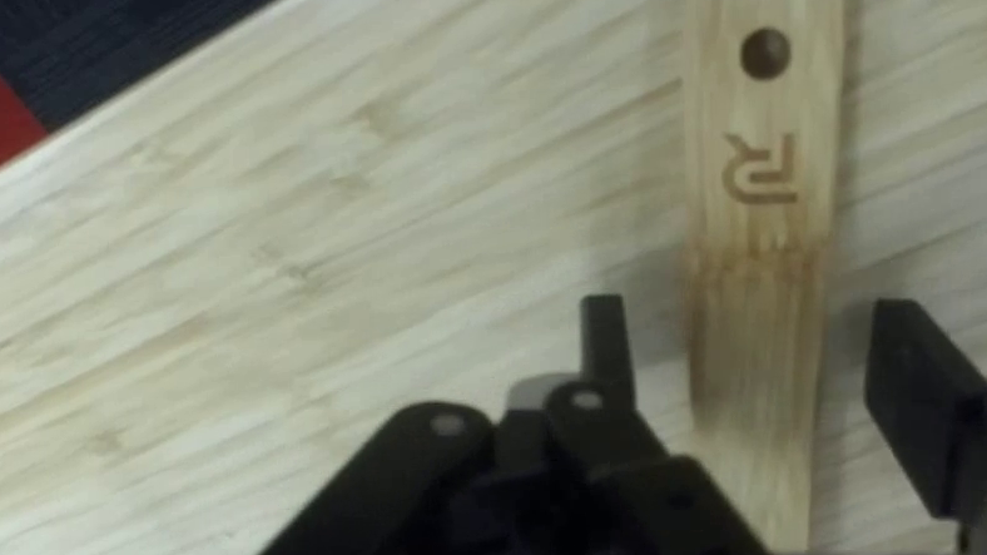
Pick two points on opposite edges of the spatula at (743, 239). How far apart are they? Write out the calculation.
Real size ≈ 2.4 cm
Opposite edges: (685, 238), (831, 242)
Size in pixels = √((831 - 685)² + (242 - 238)²) = 146 px
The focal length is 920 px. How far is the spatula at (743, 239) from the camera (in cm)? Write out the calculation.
Depth = focal length · real size / size in pixels = 920 · 2.4 / 146 = 15.1 cm
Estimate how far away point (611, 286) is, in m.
0.179
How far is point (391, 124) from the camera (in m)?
0.164
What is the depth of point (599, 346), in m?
0.144
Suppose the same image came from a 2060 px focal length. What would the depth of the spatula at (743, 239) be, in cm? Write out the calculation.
Depth = focal length · real size / size in pixels = 2060 · 2.4 / 146 = 33.9 cm
